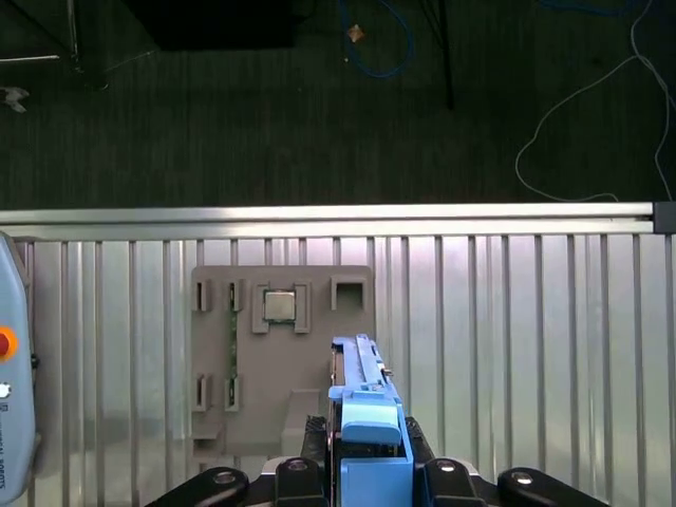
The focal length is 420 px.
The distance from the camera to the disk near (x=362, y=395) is 5.6 inches.
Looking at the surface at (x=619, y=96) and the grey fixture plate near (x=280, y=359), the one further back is the surface at (x=619, y=96).
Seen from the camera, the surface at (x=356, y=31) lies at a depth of 51.6 inches.
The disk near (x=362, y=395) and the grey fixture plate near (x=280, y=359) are 13.7 inches apart.
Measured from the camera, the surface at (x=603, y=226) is 19.4 inches away.
